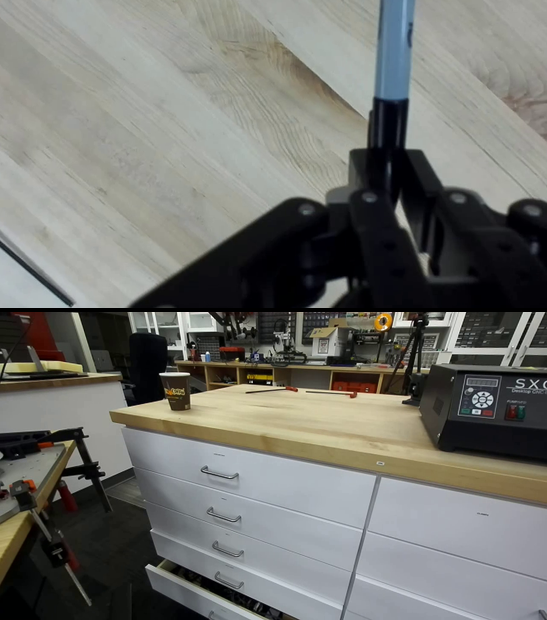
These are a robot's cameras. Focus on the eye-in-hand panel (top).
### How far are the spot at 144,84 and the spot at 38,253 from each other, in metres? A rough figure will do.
0.27 m

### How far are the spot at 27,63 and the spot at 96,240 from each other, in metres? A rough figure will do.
0.20 m

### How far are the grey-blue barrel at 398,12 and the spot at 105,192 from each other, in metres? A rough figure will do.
0.42 m

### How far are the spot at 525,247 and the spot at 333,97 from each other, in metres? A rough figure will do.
0.29 m

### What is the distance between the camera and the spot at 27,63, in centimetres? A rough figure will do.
47 cm

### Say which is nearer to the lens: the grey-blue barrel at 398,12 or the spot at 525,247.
the spot at 525,247

